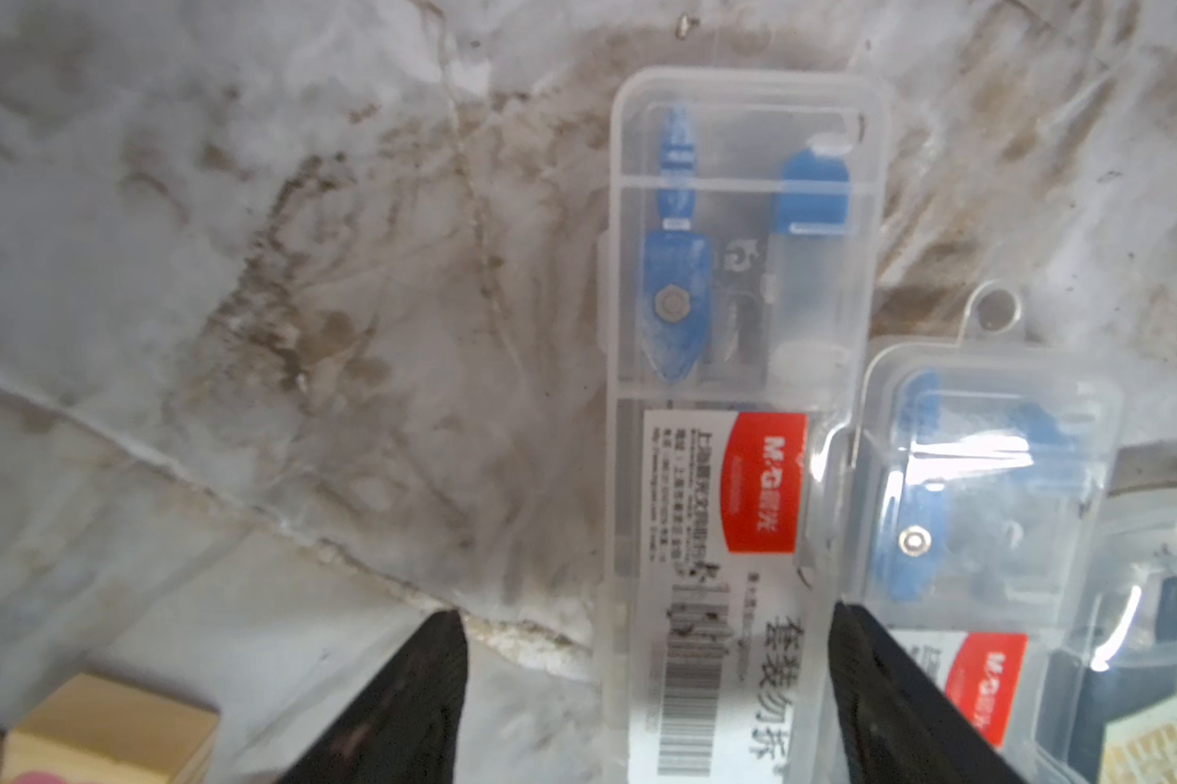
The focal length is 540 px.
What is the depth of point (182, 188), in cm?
9.4
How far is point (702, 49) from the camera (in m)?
0.09
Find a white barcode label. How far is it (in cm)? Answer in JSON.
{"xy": [716, 640], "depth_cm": 9.7}
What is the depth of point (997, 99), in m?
0.09
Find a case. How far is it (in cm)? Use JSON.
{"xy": [748, 157], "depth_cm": 9.4}
